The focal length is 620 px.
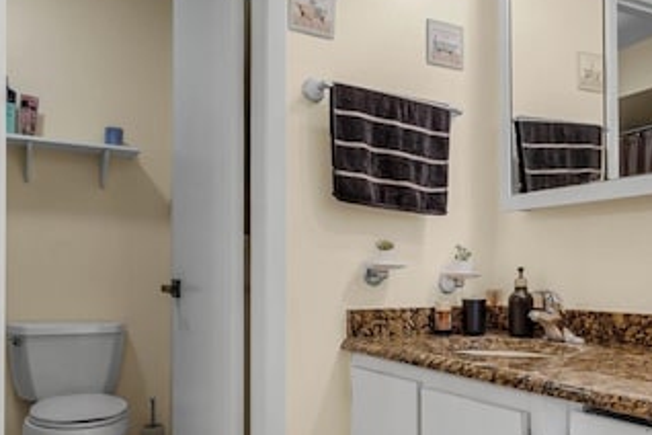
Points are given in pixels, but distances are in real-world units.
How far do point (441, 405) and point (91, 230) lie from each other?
234cm

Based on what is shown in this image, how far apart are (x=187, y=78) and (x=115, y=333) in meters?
1.30

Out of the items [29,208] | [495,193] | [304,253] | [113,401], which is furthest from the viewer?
[29,208]

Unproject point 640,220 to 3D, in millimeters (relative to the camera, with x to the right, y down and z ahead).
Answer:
(854, 10, 1606)

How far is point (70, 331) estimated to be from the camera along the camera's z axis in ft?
9.42

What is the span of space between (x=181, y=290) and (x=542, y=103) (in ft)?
4.61

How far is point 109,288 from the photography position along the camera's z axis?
10.4 ft

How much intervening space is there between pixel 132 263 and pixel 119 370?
54 cm

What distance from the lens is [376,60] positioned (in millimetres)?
1959

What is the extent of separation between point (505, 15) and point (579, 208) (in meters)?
0.72

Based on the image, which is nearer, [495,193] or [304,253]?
[304,253]

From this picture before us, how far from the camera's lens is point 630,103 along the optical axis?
164 centimetres

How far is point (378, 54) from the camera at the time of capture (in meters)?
1.97

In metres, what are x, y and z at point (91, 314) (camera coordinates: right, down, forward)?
(-1.14, 0.49, 3.12)

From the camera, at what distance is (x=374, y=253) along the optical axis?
189 cm

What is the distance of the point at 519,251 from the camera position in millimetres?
2000

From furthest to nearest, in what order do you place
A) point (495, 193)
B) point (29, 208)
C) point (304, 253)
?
point (29, 208), point (495, 193), point (304, 253)

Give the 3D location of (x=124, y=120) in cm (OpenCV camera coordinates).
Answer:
(-101, -48, 332)

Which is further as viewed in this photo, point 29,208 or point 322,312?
point 29,208

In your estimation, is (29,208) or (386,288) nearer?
(386,288)

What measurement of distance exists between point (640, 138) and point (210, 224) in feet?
4.28

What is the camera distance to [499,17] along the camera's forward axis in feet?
6.95

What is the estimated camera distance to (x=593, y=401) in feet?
3.07
